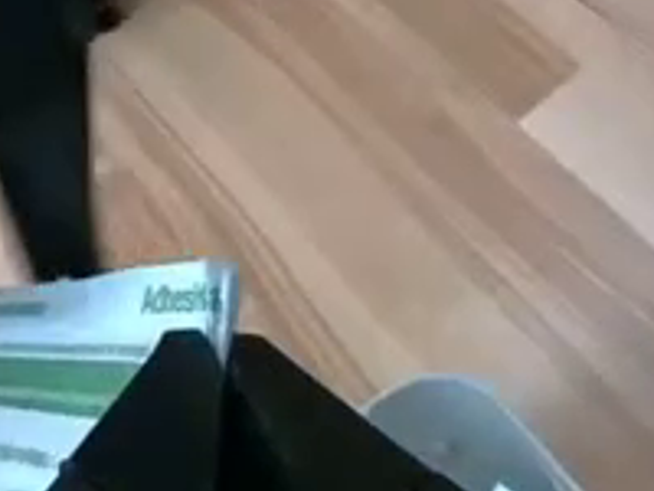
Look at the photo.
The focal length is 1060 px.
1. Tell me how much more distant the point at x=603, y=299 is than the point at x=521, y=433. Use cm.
It's 7.7 cm deeper.
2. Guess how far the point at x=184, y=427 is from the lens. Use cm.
Roughly 8.2 cm.
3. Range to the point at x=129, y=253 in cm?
Maybe 44.7 cm.
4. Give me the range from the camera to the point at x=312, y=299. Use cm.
Somewhere near 41.5 cm.
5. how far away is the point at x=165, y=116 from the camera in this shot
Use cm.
About 46.3 cm from the camera.
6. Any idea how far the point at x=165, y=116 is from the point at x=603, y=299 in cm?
About 19.7 cm, straight-line.
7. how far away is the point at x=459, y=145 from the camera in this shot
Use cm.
The depth is 41.9 cm.
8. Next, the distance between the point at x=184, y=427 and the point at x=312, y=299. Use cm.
The distance is about 33.3 cm.
